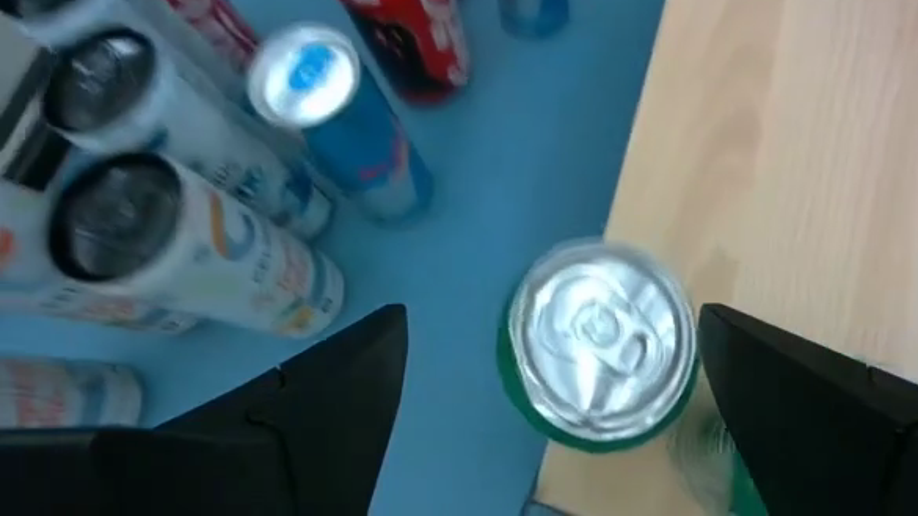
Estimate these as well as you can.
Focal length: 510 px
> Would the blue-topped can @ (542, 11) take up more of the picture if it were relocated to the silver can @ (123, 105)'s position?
Yes.
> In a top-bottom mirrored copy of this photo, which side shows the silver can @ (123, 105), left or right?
Left.
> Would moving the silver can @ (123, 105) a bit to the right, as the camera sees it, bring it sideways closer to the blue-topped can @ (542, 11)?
Yes.
